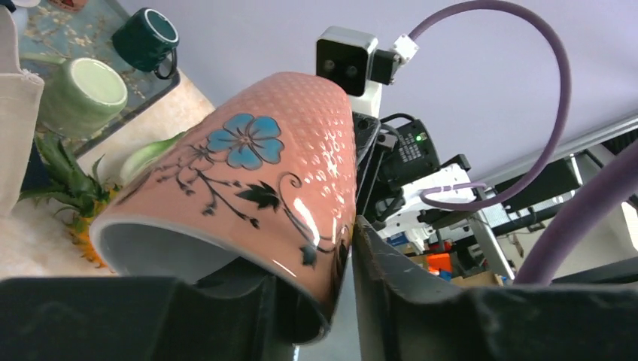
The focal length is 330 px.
### How wide does the dark green mug at x=144, y=39 measure? No need to be exact.
around 130 mm

